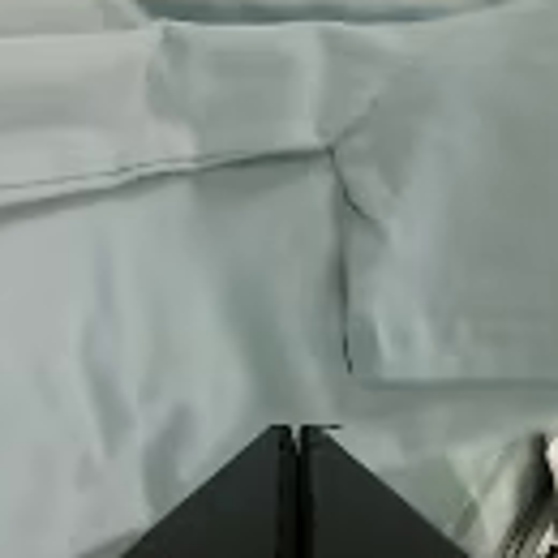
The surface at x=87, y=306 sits 32.2 cm from the camera.
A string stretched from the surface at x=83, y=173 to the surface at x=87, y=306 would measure 4.1 cm.
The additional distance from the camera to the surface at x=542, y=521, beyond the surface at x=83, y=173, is 40.4 cm.
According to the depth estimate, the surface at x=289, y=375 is 42.7 cm from the camera.
